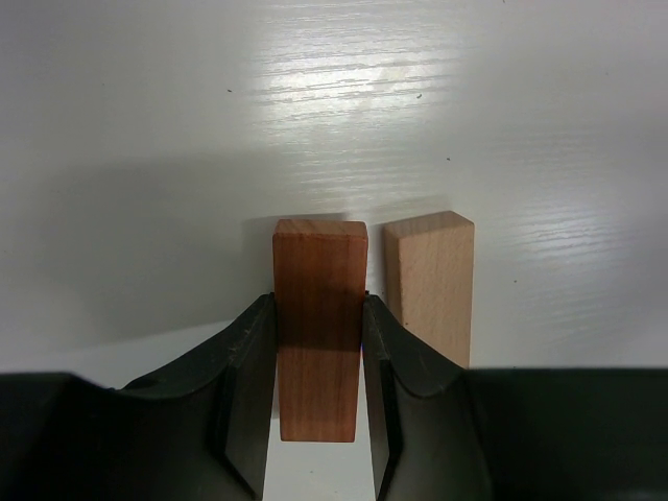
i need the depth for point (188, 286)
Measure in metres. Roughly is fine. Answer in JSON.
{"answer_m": 0.14}
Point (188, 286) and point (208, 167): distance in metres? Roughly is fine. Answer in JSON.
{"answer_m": 0.04}
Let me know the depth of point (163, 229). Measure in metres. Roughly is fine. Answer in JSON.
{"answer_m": 0.13}
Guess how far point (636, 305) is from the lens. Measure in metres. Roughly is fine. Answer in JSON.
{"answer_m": 0.21}
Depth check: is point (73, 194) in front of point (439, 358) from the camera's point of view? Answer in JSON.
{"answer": false}
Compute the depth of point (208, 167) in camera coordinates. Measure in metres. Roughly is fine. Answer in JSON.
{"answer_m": 0.13}
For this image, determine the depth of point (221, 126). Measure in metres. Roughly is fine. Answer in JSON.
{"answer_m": 0.12}
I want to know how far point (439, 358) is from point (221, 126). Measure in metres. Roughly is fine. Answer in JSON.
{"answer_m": 0.09}
